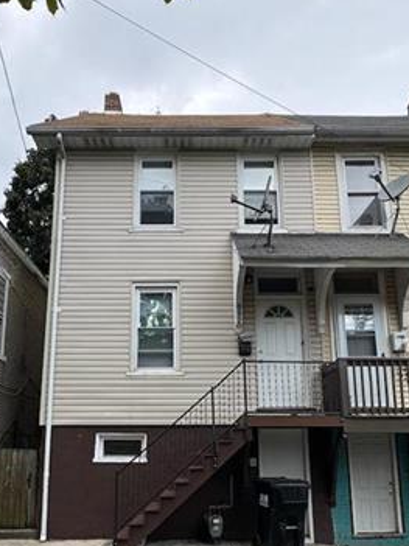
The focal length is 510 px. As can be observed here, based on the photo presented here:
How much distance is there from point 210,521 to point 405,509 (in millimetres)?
3771

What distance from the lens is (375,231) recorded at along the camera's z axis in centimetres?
1111

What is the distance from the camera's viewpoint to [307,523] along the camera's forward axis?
29.5 ft

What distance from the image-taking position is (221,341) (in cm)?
1008

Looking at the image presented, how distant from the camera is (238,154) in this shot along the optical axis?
38.2ft

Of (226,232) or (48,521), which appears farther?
(226,232)

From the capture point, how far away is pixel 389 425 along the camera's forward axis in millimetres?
8264

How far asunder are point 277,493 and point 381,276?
16.4 feet

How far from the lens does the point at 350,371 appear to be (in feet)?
28.4

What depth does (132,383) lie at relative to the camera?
32.2 feet

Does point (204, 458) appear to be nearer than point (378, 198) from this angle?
Yes

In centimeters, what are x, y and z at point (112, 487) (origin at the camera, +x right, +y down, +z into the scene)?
(-172, 403, 905)

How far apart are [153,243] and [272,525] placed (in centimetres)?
601

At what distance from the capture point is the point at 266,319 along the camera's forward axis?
10.3m

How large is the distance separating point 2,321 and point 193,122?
6521 mm

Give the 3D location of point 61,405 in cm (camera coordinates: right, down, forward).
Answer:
(-277, 259, 960)

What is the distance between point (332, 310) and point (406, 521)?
4304 millimetres

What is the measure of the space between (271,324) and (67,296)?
4.16 m

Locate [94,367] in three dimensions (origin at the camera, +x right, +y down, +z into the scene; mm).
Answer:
(-2175, 1915, 9905)

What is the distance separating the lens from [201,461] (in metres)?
8.25

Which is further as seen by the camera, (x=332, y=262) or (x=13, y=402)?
(x=13, y=402)
